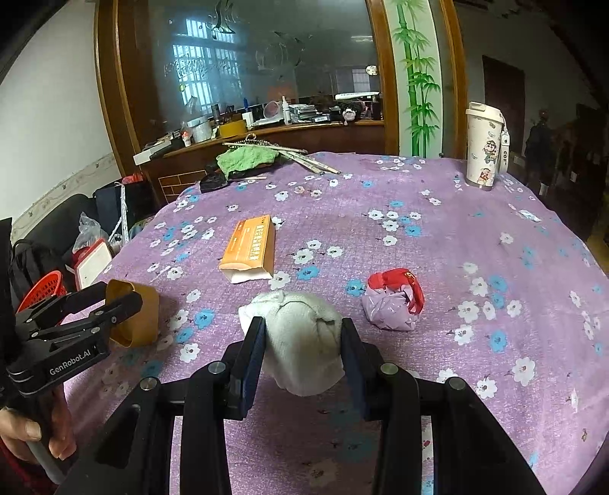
Determine the distance from point (387, 247) to the white wad at (303, 339). A rough figure will do. The distance of point (387, 247) from the white wad at (303, 339) is about 8 inches.
Looking at this photo, would you say the white wad at (303, 339) is nearer to the camera than point (265, 139)? Write 1 for yes and 0 for no. 1
Which is closer: point (470, 320), point (141, 163)? Of point (470, 320) and point (141, 163), the lower depth value goes to point (470, 320).
Has point (395, 347) got more than 11 inches of space between it and the camera? Write 1 for yes and 0 for no. 0
What depth does the camera see point (263, 88) at? A rough figure will do. Point (263, 88) is at a depth of 30 inches.
Of point (245, 401) and point (387, 247), which has the smaller depth? The nearer to the camera, of point (245, 401) and point (387, 247), is point (245, 401).
